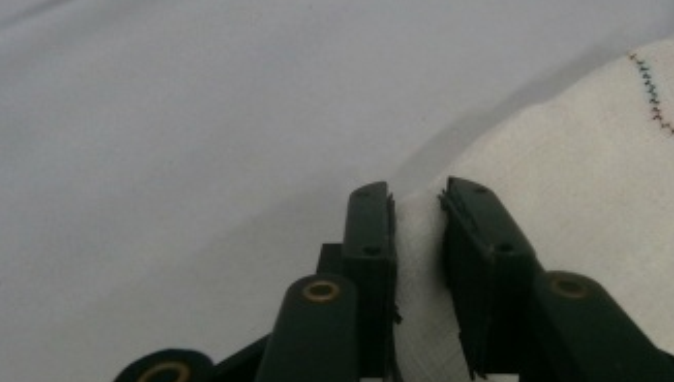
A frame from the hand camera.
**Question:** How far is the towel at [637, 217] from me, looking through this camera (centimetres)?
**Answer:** 9.7

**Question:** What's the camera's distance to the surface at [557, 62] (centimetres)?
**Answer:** 14.8

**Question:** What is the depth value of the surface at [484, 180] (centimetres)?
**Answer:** 9.8

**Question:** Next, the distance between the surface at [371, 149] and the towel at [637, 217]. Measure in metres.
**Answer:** 0.068

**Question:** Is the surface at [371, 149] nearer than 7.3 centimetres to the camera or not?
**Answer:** No

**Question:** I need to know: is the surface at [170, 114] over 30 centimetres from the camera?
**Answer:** No

